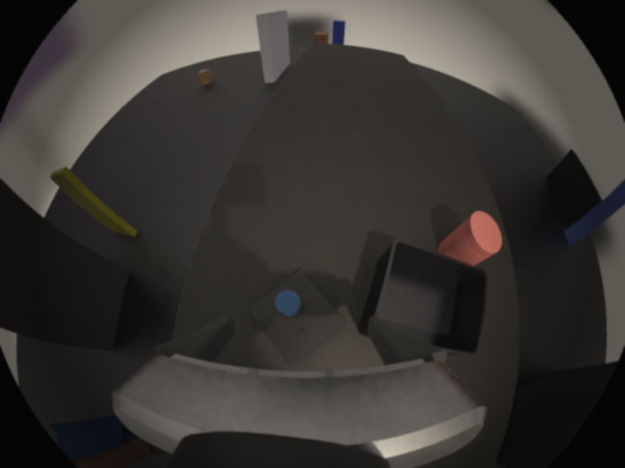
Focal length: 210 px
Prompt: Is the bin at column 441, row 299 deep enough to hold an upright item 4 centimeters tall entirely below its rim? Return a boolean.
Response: True

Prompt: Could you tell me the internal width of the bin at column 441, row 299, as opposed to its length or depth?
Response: ~9 centimeters.

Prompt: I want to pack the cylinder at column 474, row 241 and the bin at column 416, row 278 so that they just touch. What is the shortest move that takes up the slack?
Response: ~1 centimeter.

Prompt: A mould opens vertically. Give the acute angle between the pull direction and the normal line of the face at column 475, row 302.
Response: ~90 degrees.

